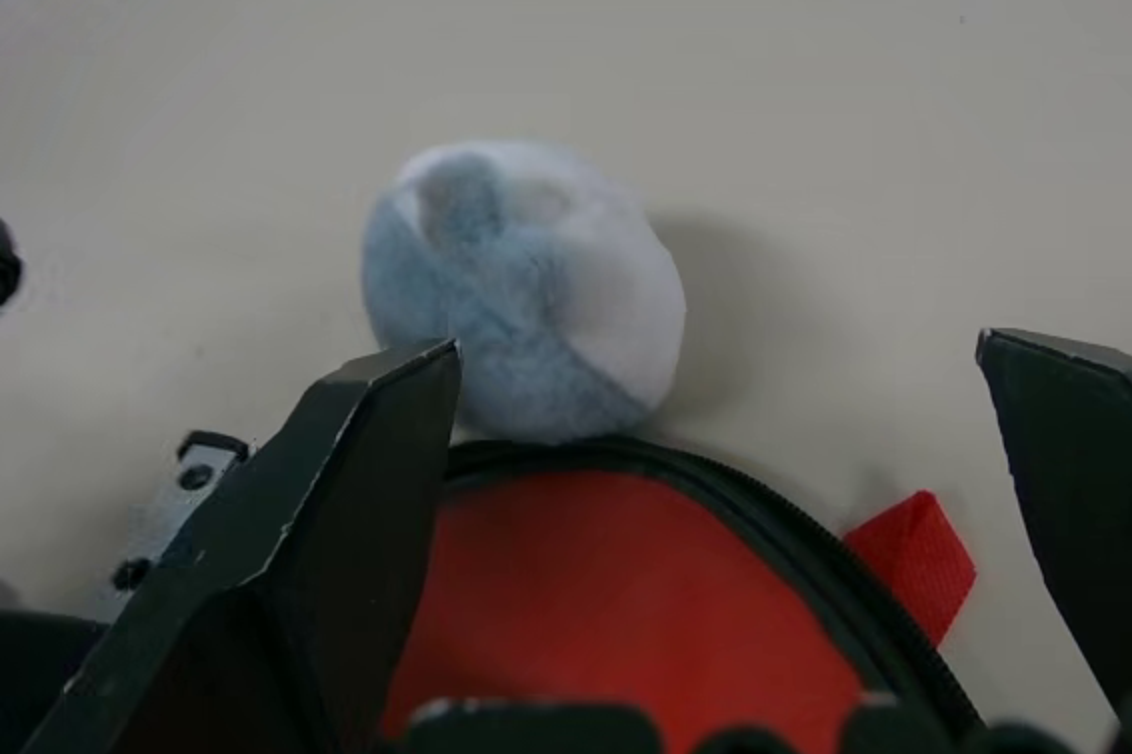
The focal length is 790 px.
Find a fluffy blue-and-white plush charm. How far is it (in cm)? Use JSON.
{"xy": [505, 249], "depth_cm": 15.4}
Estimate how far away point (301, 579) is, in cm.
6.1
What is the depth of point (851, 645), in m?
0.142
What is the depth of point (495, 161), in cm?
16.6
